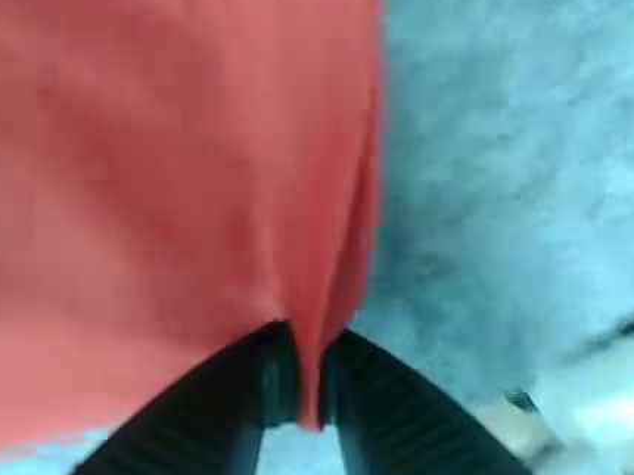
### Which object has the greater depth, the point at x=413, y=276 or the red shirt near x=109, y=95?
The point at x=413, y=276.

